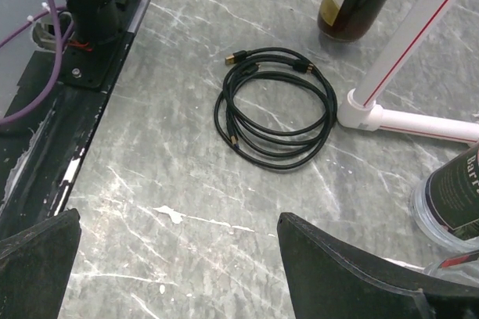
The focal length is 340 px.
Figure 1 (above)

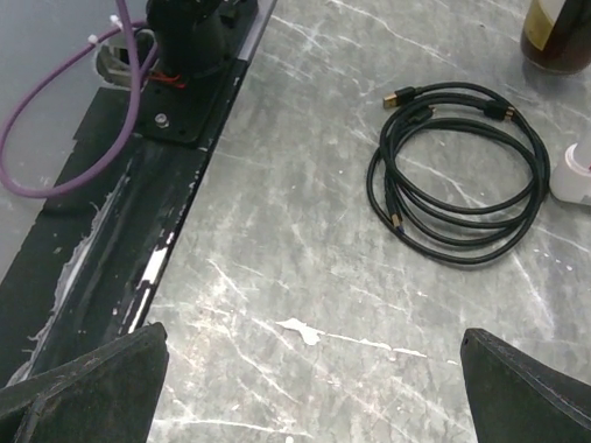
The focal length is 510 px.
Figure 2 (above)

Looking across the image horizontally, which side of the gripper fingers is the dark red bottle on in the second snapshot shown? right
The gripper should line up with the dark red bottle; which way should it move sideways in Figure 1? right
